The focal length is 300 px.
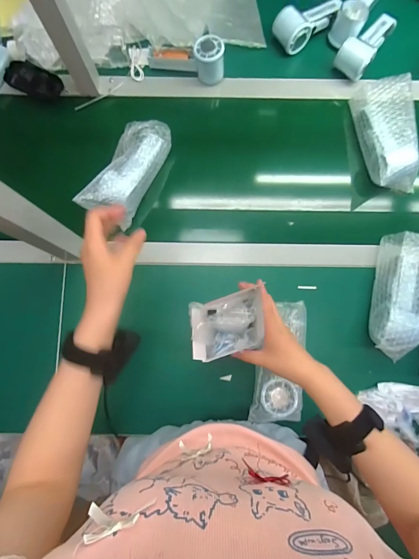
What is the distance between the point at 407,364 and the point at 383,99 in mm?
480

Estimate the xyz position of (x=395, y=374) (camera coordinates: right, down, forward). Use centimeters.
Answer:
(32.8, 16.7, 52.8)

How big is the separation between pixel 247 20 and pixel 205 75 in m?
0.167

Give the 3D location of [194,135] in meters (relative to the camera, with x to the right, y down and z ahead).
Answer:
(-0.050, -0.489, 1.023)

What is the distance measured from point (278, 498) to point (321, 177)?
94.8 cm

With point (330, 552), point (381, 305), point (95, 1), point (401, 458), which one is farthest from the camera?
point (95, 1)

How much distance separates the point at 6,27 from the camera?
0.625 metres

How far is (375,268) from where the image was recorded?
0.541 metres

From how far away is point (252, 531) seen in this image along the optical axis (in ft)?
0.617

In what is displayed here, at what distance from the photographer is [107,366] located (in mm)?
362

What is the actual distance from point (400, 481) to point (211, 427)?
20.8 centimetres

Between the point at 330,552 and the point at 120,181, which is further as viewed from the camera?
the point at 120,181

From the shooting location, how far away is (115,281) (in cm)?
33.6

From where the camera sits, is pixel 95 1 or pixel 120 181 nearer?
pixel 120 181

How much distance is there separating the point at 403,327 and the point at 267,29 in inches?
25.30

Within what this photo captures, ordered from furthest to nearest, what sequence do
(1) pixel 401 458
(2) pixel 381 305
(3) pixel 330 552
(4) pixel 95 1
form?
(4) pixel 95 1
(2) pixel 381 305
(1) pixel 401 458
(3) pixel 330 552

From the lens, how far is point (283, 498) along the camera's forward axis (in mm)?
217

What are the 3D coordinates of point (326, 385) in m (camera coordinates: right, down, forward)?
(0.149, 0.135, 0.384)

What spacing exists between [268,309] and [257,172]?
82.4cm

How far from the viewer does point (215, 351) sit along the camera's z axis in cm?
40.0

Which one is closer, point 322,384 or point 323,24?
point 322,384

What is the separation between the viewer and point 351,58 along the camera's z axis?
56.9 cm

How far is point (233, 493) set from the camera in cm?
21.7
